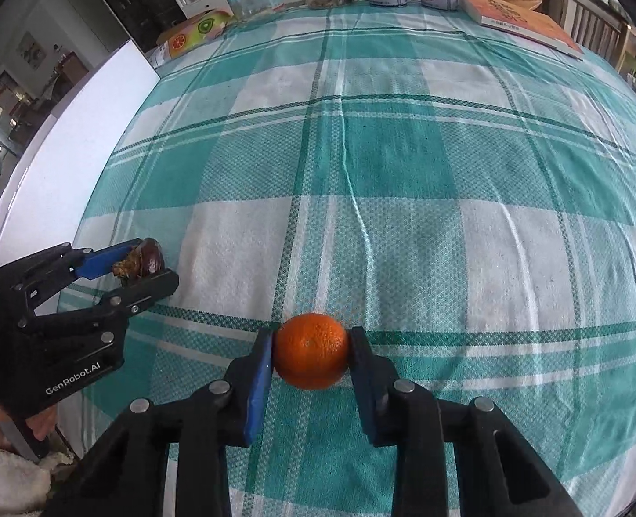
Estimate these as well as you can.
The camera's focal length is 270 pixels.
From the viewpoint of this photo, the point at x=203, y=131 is 21.8 cm away.
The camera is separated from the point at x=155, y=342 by 14.8 cm.
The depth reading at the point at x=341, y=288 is 13.7 cm.
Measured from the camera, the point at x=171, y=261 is 16.9 cm away.
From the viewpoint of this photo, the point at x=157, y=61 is 34.6 cm away.
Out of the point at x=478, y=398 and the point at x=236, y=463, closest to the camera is the point at x=478, y=398.
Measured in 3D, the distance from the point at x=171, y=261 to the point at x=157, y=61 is 46.9 cm.
